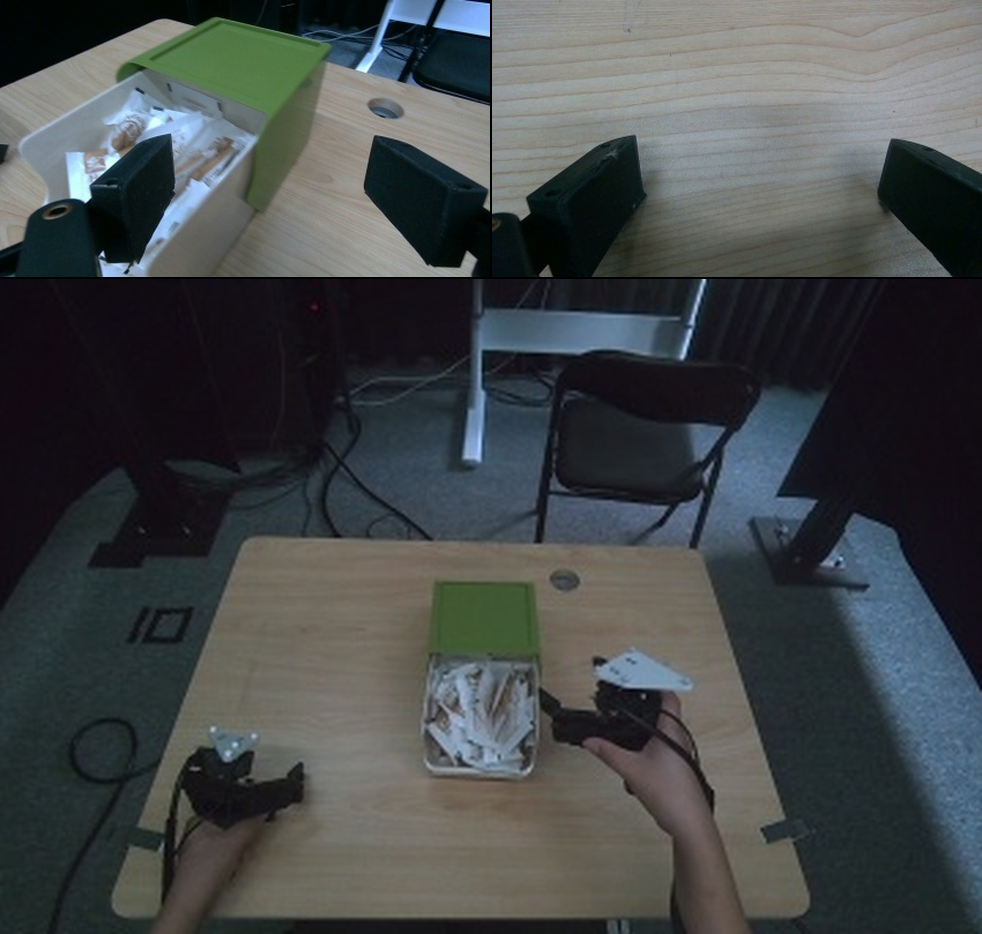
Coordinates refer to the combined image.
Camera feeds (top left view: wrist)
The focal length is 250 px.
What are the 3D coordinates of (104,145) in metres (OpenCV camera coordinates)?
(-0.120, 0.007, 0.214)

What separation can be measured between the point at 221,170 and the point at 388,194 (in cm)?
12.5

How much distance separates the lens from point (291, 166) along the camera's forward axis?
28.6 centimetres

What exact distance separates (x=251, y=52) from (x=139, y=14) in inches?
46.21

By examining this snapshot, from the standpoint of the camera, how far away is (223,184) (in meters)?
0.15

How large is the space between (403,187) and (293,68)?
15.1cm

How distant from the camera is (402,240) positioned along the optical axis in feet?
0.76

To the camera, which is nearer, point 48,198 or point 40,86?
point 48,198

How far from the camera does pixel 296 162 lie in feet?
0.98

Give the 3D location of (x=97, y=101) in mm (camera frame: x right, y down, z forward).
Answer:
(-118, -29, 200)

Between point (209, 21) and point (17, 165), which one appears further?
point (17, 165)

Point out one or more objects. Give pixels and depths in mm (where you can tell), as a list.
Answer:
- packets (173, 141)
- green lid (231, 57): 224 mm
- box (191, 243): 148 mm

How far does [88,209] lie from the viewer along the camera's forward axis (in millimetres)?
63

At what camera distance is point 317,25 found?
6.519 feet

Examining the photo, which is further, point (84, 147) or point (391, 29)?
point (391, 29)

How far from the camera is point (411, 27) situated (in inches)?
67.27

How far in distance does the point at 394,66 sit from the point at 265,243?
5.770ft

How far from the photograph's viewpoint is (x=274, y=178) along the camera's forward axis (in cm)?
23.5
